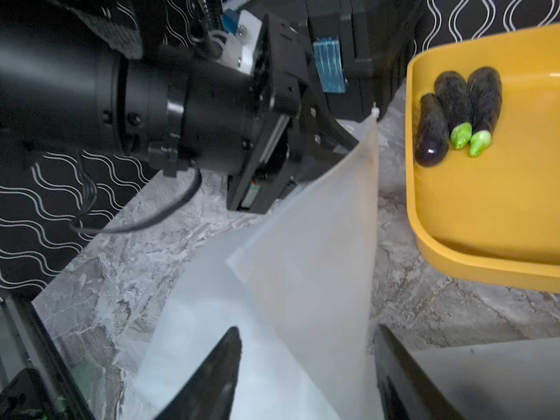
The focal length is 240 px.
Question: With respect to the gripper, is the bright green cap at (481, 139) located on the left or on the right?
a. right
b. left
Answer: a. right

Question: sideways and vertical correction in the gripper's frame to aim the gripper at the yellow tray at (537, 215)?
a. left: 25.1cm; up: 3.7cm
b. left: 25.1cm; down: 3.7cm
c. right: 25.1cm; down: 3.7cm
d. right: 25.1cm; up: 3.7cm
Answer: c. right: 25.1cm; down: 3.7cm

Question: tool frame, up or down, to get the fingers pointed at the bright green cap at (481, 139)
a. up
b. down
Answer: a. up

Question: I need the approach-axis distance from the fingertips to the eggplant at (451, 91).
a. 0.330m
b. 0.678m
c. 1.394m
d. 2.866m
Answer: a. 0.330m

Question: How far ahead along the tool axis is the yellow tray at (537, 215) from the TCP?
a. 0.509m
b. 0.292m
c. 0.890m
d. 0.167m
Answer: d. 0.167m

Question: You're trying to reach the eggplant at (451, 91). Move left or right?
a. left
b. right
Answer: b. right

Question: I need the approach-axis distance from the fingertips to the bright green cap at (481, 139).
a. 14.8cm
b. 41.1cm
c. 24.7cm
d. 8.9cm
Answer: c. 24.7cm

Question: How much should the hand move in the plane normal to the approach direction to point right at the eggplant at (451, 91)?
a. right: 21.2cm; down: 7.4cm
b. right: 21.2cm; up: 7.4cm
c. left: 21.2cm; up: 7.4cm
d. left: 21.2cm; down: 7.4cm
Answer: b. right: 21.2cm; up: 7.4cm

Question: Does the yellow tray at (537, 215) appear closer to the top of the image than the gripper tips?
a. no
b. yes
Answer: b. yes

